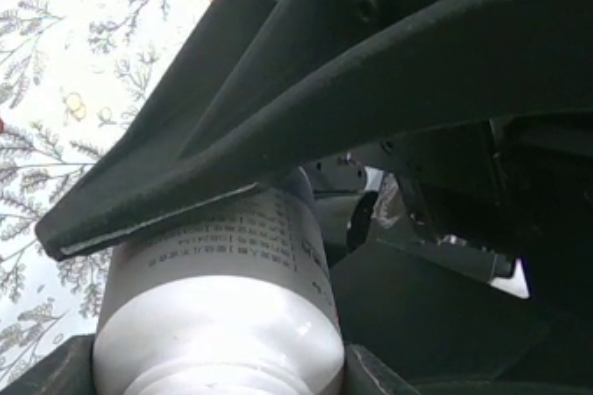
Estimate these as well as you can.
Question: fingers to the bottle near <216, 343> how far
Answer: roughly 3.1 centimeters

